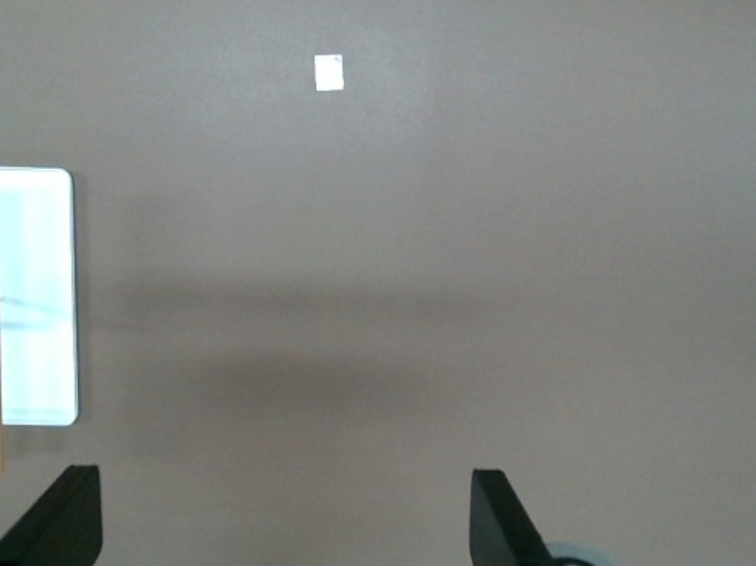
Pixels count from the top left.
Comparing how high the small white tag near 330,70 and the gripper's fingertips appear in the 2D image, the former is higher.
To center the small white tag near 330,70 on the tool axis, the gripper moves 1.1 cm to the right and 18.0 cm up.
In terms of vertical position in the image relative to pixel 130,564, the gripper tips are further up.
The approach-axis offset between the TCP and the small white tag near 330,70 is 40.9 cm.
